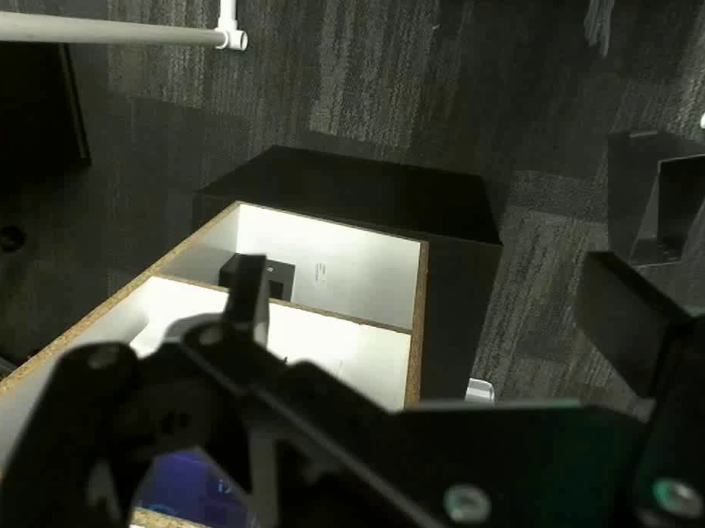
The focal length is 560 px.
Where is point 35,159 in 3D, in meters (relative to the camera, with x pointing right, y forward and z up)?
(-0.594, 1.034, 0.196)

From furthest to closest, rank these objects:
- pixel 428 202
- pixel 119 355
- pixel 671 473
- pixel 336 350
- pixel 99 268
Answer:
1. pixel 99 268
2. pixel 428 202
3. pixel 336 350
4. pixel 119 355
5. pixel 671 473

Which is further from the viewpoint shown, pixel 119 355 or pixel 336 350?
pixel 336 350

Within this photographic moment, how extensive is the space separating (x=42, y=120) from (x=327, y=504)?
45.58 inches

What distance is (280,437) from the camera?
0.290ft

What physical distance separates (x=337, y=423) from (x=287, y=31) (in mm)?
1059

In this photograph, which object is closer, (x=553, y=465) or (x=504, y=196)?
(x=553, y=465)

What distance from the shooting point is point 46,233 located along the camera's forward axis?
4.115ft

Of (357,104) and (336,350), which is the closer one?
(336,350)

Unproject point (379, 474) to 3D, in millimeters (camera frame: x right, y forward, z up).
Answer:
(4, 74, -28)

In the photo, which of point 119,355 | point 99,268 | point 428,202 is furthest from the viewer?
point 99,268

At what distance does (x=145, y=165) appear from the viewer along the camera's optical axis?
116.3cm

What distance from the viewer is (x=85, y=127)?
1.151 metres

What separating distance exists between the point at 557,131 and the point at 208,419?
1036 millimetres

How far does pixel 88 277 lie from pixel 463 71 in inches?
36.59

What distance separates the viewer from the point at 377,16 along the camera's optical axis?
1002 mm

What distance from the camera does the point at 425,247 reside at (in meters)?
0.729

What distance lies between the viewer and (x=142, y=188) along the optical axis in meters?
1.182

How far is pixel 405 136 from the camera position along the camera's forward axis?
106.7 centimetres

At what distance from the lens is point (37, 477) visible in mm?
77

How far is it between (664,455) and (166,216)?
3.980 feet

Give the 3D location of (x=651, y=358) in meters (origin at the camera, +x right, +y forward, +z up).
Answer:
(0.065, 0.125, -0.021)

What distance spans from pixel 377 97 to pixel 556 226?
16.63 inches
